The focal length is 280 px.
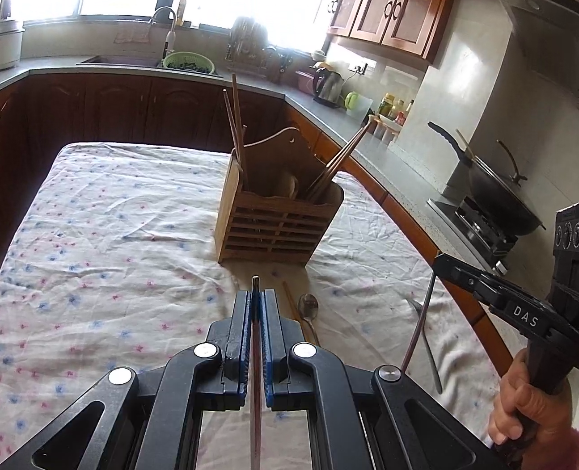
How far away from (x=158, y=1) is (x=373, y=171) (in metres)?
1.869

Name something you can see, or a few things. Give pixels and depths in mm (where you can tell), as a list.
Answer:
- wooden utensil holder [277,220]: 359 mm
- metal chopstick [255,404]

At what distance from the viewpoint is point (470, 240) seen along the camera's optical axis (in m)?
0.680

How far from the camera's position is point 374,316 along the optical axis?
406 millimetres

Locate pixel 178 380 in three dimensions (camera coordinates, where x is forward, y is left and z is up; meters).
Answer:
(0.064, 0.029, -0.041)

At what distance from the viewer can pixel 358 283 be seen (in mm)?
454

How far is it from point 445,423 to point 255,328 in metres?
0.088

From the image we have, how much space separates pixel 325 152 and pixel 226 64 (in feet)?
3.477

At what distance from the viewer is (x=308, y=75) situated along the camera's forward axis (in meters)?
1.620

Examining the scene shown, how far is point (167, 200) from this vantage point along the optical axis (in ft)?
1.424

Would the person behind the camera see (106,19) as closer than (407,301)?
No

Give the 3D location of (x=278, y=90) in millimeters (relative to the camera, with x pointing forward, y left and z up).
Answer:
(1423, 41, 818)

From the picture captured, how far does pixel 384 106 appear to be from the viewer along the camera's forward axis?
1378mm

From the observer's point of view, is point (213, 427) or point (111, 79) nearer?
point (213, 427)

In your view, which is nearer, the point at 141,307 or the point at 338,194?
the point at 141,307

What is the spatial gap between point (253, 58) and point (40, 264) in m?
1.750

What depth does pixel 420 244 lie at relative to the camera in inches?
27.08

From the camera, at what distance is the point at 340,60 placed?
1.813 meters
